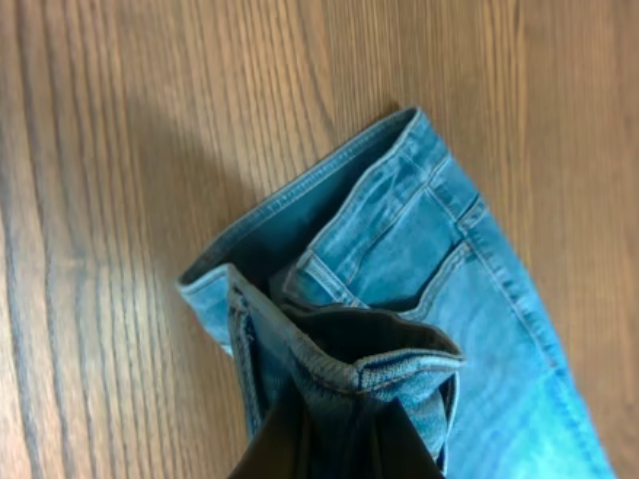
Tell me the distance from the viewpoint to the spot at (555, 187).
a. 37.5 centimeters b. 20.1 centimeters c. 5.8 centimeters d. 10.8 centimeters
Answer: a. 37.5 centimeters
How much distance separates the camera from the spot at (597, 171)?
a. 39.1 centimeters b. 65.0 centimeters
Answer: a. 39.1 centimeters
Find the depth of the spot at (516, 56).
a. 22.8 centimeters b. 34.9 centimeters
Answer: b. 34.9 centimeters
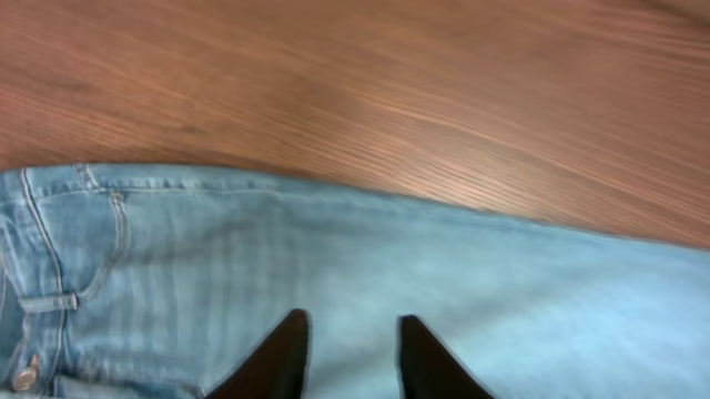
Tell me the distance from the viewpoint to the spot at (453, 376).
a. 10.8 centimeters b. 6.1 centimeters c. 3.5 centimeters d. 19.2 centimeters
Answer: b. 6.1 centimeters
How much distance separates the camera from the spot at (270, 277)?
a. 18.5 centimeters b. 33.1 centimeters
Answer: b. 33.1 centimeters
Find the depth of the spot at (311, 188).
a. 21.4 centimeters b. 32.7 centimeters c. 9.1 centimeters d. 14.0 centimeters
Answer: b. 32.7 centimeters
